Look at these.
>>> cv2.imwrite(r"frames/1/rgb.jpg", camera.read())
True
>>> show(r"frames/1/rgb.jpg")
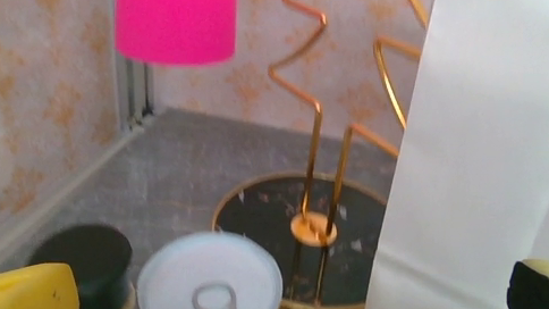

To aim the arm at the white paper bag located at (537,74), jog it 8 centimetres to the right and 2 centimetres up.
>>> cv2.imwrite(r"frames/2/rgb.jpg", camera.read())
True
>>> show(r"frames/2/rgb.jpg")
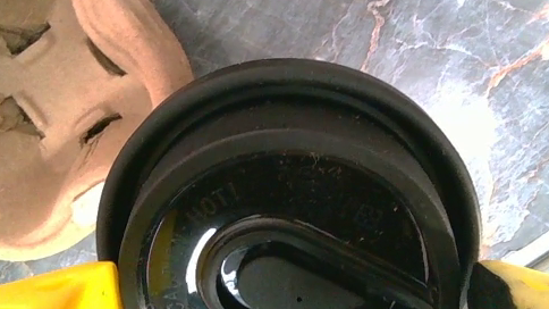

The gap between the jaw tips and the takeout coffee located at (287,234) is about 1 centimetre.
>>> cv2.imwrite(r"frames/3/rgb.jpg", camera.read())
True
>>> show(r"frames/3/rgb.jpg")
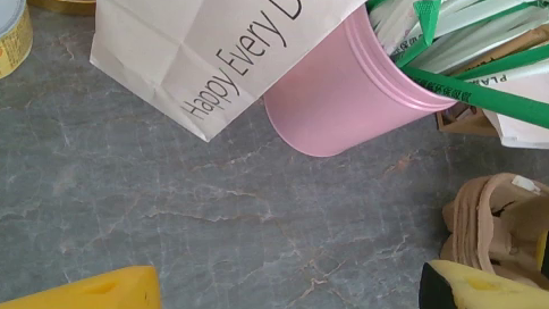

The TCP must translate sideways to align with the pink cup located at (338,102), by 4 centimetres to the right.
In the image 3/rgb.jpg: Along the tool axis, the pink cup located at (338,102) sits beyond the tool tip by 22 centimetres.
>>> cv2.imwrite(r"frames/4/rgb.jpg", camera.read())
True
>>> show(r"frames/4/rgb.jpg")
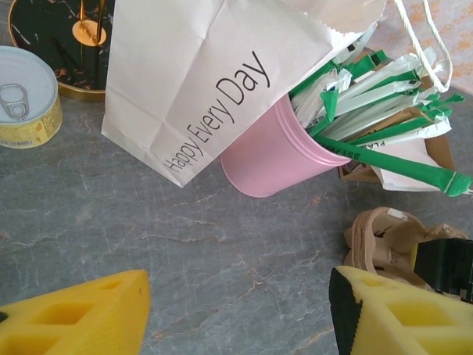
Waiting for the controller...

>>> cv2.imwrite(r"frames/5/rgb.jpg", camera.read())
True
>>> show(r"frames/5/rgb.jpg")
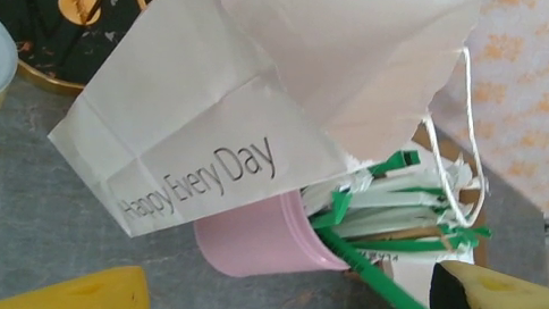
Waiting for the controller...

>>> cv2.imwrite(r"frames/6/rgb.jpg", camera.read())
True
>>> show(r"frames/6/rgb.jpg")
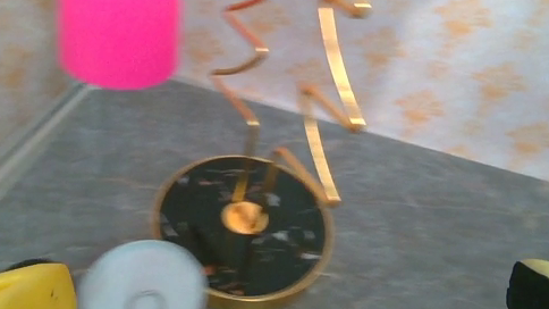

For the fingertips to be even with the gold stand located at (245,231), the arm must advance 23 centimetres.
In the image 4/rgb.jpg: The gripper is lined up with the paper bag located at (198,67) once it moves 3 centimetres to the left and 5 centimetres up.
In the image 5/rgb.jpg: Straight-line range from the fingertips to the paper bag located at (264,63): 11 centimetres.
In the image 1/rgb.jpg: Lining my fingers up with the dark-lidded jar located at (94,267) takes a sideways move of 8 centimetres to the left.
